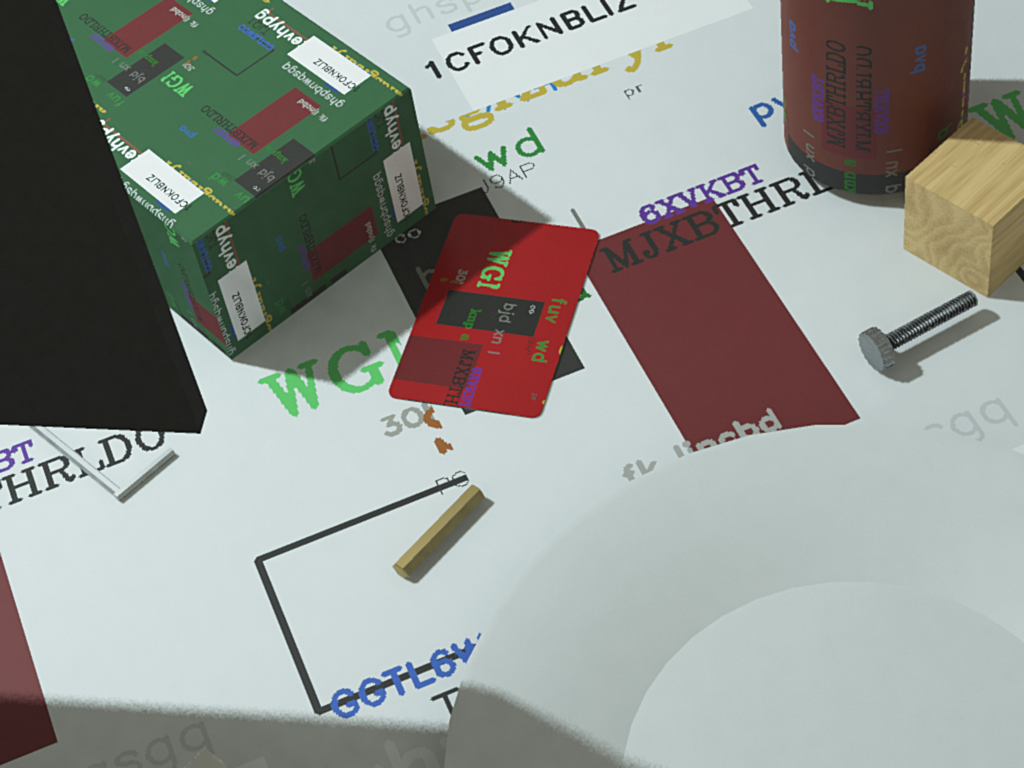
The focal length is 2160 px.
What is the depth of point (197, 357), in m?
0.753
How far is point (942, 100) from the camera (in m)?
0.729
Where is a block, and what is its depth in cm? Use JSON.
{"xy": [969, 207], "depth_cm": 70.6}
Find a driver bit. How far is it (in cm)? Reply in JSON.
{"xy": [438, 531], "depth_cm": 68.6}
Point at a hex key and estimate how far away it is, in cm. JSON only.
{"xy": [97, 473], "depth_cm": 72.2}
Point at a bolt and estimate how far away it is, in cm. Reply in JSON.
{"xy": [885, 345], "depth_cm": 70.4}
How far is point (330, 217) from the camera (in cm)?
74.5
